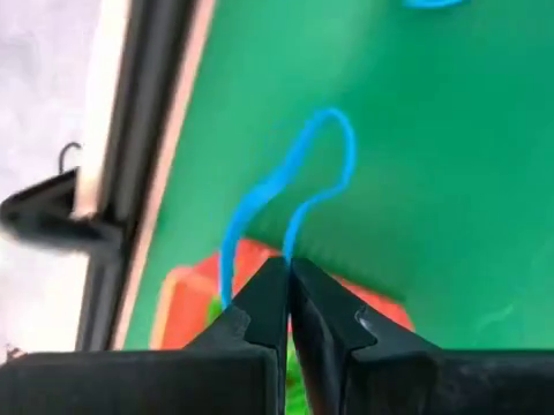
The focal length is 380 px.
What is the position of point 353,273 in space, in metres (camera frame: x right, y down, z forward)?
(0.037, 0.032, 0.184)

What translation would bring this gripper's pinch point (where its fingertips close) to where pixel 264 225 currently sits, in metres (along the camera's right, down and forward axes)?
(-0.009, -0.011, 0.077)

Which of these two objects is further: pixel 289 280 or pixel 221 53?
pixel 221 53

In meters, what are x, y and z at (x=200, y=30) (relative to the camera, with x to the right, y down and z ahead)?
(-0.032, -0.075, 0.156)

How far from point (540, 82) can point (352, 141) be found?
0.217ft

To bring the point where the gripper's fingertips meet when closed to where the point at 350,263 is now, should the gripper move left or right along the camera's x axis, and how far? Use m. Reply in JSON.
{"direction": "right", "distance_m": 0.032}

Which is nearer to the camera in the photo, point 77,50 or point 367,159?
point 367,159

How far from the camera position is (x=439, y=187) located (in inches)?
6.21

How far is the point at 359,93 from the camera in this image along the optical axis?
151 mm

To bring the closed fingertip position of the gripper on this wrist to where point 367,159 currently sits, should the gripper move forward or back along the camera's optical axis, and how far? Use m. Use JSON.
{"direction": "forward", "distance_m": 0.051}

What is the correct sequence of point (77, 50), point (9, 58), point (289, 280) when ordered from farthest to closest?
point (9, 58), point (77, 50), point (289, 280)

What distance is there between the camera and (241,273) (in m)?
0.170

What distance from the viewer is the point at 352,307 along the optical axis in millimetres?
74

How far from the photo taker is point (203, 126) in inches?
6.83

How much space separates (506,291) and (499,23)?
4.27 inches

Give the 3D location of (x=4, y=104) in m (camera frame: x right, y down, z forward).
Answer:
(-0.943, -0.358, 1.225)

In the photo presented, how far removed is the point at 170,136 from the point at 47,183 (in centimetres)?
9.8

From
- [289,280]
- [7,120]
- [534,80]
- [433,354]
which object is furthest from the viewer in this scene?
[7,120]

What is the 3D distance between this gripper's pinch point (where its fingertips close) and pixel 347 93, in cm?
8.2

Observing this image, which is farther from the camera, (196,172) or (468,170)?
(196,172)

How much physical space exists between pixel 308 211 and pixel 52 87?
1.265 meters

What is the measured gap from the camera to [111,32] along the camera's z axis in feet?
0.501

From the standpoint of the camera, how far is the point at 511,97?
0.453ft

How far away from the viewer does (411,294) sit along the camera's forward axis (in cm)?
18.1

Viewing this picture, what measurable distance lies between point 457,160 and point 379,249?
0.051 meters

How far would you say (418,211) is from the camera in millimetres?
164

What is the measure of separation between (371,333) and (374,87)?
0.364 ft
